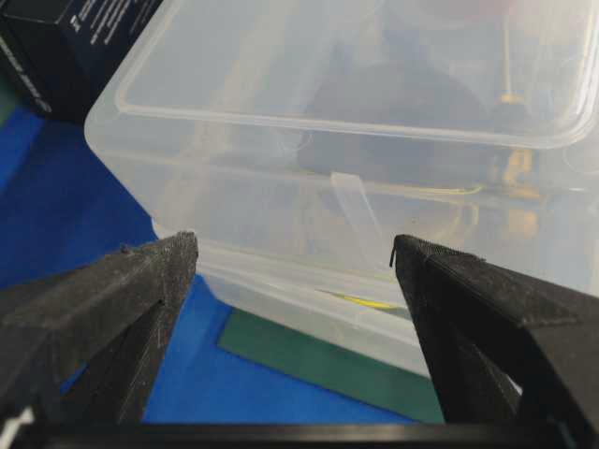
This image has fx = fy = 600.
What depth does the camera see the thin green mat at <327, 359> at?
=> Roughly 31 cm
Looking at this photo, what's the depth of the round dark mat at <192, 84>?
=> Round dark mat not found
So how far is the spot at <345, 381> from the spot at <258, 83>?
=> Roughly 17 cm
